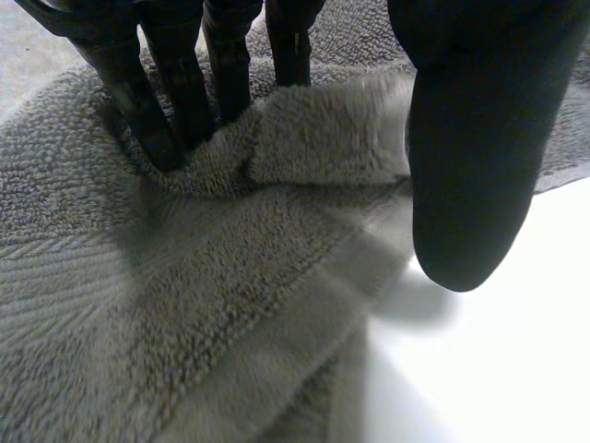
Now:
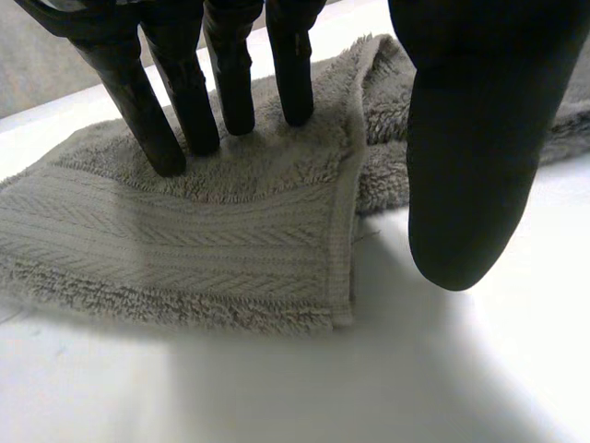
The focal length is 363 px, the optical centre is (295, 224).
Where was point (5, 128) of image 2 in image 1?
out of view
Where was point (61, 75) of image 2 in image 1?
out of view
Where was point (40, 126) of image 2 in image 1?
out of view
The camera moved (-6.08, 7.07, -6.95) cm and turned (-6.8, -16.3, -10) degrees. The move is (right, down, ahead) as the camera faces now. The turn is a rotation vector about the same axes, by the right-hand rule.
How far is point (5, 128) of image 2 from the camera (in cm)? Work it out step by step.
Same point in image 1: out of view, so can't triangulate
Estimated depth ≈ 52.1 cm
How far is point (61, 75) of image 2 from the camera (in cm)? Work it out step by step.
Same point in image 1: out of view, so can't triangulate
Estimated depth ≈ 59.5 cm
